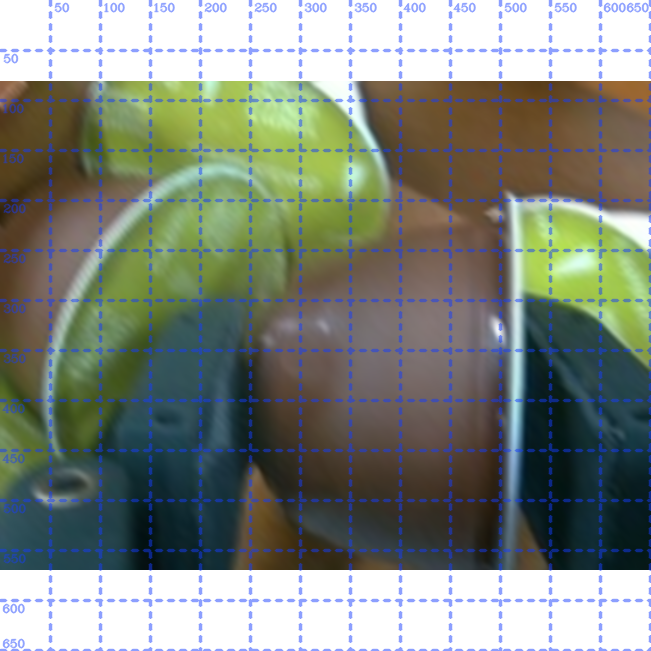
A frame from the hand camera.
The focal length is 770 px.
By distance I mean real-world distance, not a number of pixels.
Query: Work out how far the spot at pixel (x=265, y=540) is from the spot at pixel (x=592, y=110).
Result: 8.9 centimeters.
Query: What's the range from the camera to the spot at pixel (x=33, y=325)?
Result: 10.3 centimeters.
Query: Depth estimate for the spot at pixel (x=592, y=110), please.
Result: 12.1 centimeters.
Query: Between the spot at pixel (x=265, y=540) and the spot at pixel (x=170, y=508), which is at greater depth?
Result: The spot at pixel (x=265, y=540).
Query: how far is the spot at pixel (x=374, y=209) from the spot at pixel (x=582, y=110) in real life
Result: 3.6 centimeters.
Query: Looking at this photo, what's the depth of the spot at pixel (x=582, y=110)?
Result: 12.2 centimeters.
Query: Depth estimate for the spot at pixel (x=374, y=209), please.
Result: 12.8 centimeters.
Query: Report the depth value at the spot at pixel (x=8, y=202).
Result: 11.6 centimeters.
